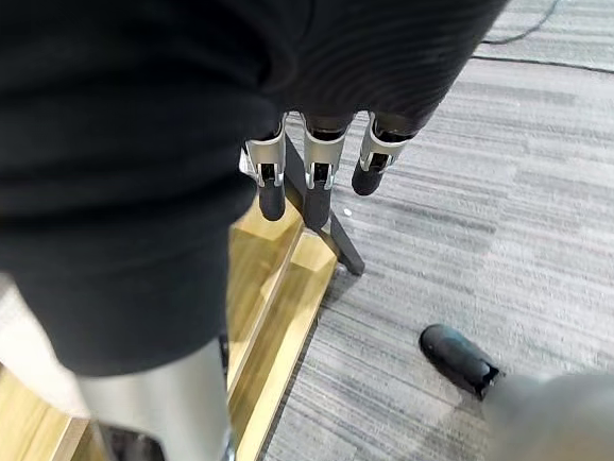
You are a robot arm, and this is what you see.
Estimate depth: the spot at <476, 302>. No need to be exact. Tell me briefly.
530 mm.

What is the distance between the camera and the spot at <425, 184>? No need to be exact. Tell me briefly.
613 mm, roughly.

In this picture, how far from the camera is the spot at <416, 174>? No need to be exact. Tell me briefly.
It's 625 mm away.

From the camera, how far is the spot at <510, 121>? No need to be exact. Tell me briefly.
The camera is 604 mm from the spot at <510, 121>.

